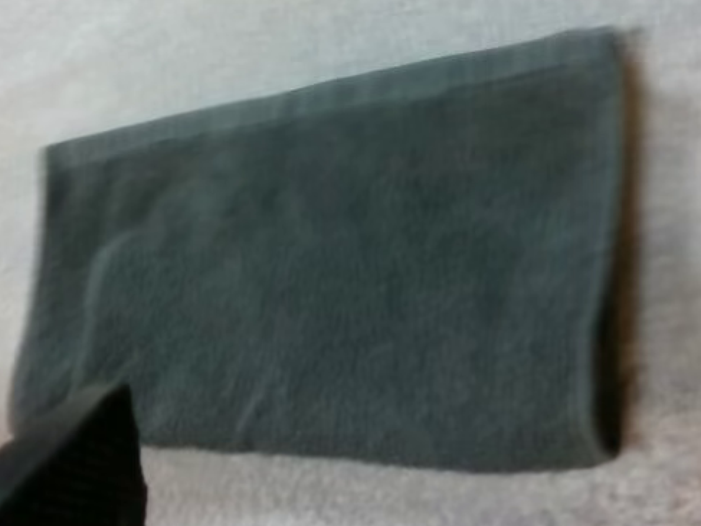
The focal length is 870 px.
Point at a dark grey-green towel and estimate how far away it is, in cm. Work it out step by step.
Pixel: (356, 267)
Opposite edges: (313, 454), (320, 84)
Span in pixels = sqrt((320 - 313)^2 + (454 - 84)^2) = 370 px
True span: about 15.2 cm
Depth = focal length * true span / span in pixels = 870 * 15.2 / 370 = 35.7 cm
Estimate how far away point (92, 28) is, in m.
0.481
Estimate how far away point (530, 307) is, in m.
0.294
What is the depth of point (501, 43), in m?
0.321
